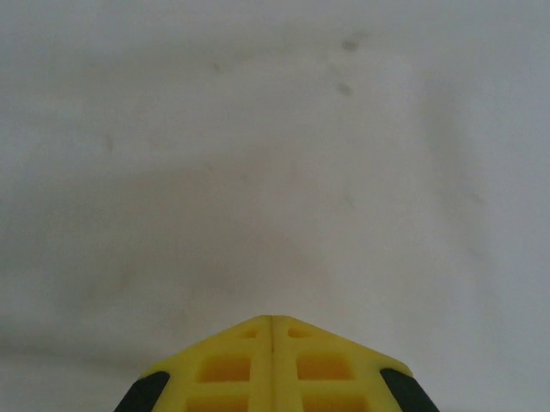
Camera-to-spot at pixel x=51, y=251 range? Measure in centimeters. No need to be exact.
9 cm.

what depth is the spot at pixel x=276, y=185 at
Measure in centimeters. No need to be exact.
10 cm.

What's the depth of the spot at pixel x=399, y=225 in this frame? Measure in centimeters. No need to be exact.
11 cm.

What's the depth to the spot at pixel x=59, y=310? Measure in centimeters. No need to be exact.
9 cm.

